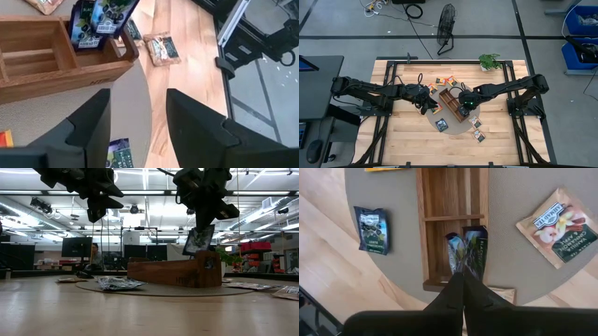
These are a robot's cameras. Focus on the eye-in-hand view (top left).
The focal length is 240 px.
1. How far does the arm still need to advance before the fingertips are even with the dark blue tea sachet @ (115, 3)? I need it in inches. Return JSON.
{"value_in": 7.1}
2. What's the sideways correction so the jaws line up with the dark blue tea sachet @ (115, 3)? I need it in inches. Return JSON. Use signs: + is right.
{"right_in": -0.5}
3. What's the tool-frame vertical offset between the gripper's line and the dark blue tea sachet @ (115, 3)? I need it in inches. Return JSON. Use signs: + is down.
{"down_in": -0.8}
